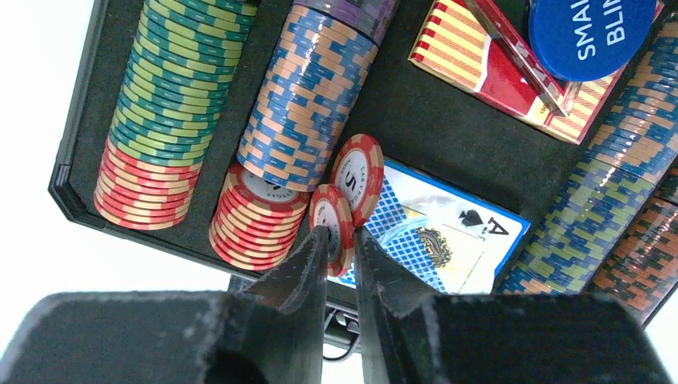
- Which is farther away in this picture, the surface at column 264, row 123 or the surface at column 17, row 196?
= surface at column 17, row 196
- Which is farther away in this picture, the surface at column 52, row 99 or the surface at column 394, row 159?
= surface at column 52, row 99
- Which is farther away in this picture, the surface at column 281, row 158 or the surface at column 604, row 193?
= surface at column 604, row 193
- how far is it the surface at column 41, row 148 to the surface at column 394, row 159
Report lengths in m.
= 0.197
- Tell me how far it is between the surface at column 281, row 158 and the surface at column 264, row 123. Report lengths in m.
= 0.016
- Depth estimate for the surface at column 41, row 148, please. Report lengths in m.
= 0.192
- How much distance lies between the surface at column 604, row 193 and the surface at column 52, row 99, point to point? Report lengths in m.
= 0.289
